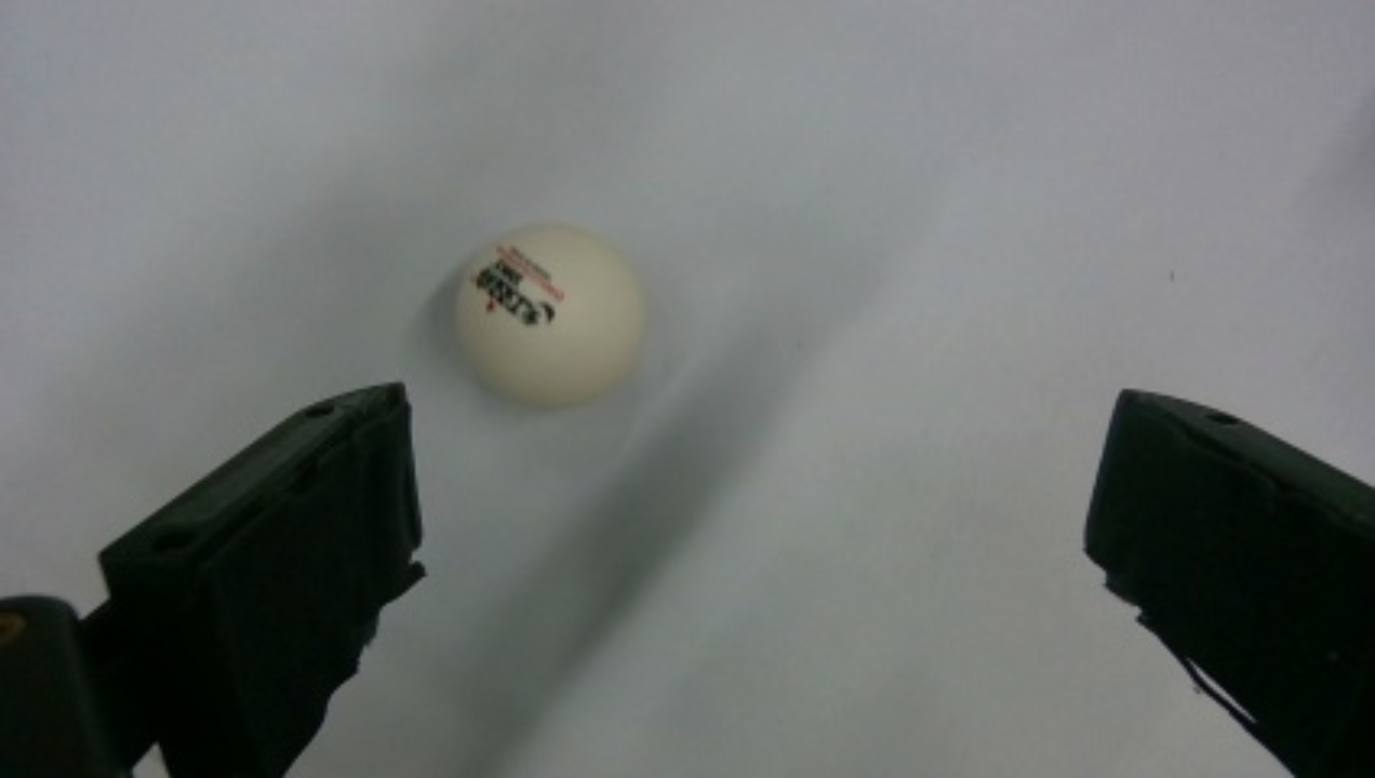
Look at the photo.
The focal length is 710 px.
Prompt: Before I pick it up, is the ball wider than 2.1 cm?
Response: Yes

